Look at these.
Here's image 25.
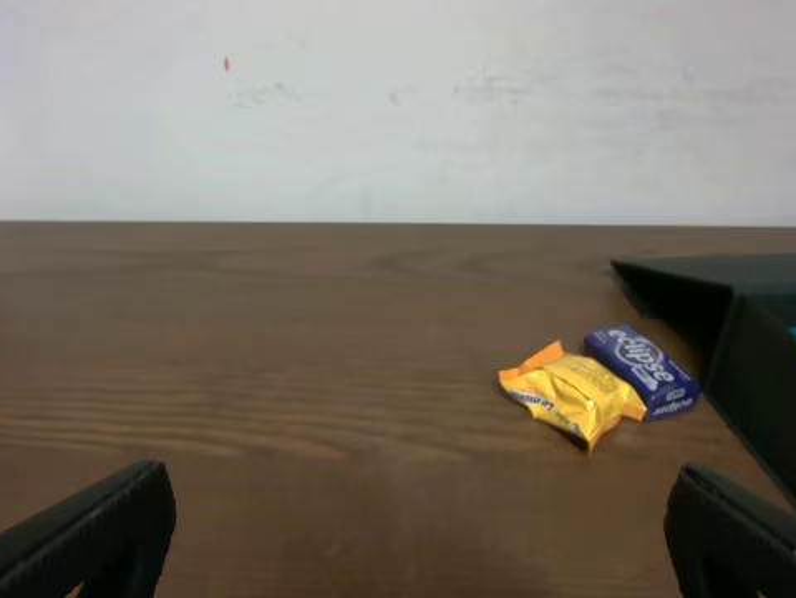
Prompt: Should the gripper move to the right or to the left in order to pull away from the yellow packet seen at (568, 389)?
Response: left

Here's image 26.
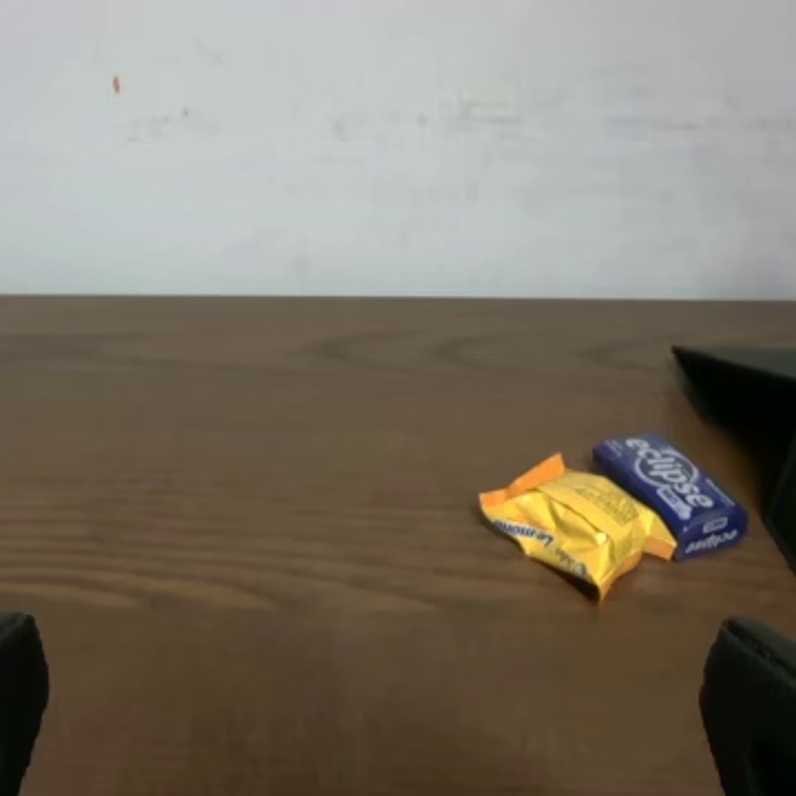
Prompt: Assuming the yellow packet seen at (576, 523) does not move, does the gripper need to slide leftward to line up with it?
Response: no

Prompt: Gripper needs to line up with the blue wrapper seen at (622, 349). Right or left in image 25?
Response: right

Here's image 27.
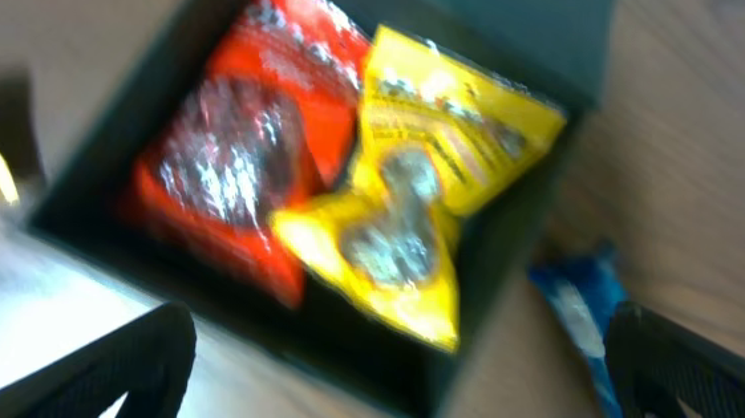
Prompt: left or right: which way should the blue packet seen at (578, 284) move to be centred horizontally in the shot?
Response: left

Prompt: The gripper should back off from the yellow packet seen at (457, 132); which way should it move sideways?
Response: left

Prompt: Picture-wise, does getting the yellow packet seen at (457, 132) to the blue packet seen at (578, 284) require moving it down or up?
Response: down

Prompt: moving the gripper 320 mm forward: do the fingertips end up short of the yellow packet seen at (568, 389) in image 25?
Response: no

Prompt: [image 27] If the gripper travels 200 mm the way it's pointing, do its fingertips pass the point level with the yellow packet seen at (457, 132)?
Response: yes

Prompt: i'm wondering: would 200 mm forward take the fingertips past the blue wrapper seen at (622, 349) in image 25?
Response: no

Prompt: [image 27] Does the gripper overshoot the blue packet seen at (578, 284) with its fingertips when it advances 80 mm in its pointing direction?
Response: no

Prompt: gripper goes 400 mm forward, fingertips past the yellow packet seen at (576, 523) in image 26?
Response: yes

